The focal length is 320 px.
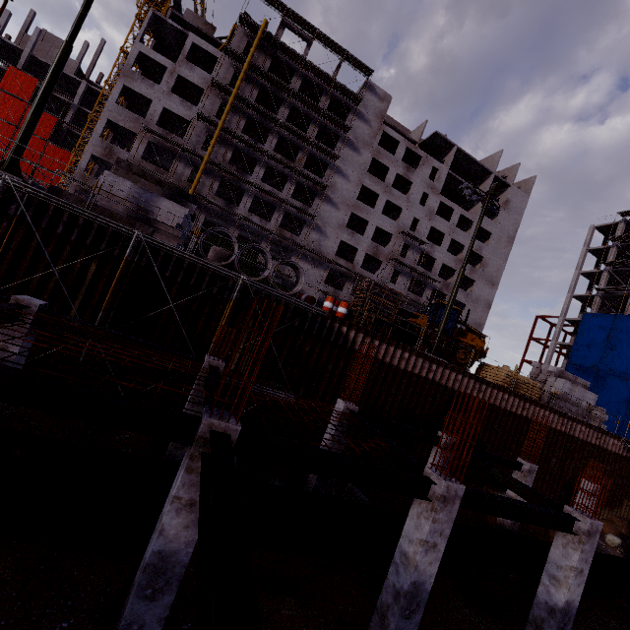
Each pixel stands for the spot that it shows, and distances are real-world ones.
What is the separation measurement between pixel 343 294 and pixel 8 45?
213 feet

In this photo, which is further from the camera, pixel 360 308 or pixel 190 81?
pixel 190 81

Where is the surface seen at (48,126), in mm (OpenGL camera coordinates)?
(-40839, 28912, -48312)

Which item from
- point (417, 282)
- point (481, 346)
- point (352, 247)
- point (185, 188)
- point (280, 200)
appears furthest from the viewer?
point (417, 282)

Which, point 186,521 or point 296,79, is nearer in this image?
point 186,521

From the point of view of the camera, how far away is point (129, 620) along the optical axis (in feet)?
15.4

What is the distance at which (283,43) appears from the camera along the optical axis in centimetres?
3566

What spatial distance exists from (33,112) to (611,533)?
40318mm

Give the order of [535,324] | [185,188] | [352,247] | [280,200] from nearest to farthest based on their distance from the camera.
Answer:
[185,188] < [280,200] < [352,247] < [535,324]

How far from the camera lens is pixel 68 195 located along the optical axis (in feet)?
42.9

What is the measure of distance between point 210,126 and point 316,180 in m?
13.2

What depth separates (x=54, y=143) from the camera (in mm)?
50219

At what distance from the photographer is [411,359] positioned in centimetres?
1736

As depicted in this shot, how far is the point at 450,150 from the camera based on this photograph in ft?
155

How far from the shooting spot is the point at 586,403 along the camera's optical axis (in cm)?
2328

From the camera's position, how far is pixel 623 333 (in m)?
40.4

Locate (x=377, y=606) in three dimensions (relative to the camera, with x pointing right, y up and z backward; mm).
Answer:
(1351, -6309, -6809)

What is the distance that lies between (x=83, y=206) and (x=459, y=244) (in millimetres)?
48659

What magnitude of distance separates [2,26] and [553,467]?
286ft

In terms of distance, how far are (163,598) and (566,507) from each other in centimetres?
996

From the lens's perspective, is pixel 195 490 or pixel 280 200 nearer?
pixel 195 490

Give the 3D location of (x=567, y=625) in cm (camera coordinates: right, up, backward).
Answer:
(644, -792, -803)

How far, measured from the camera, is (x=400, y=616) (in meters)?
6.32
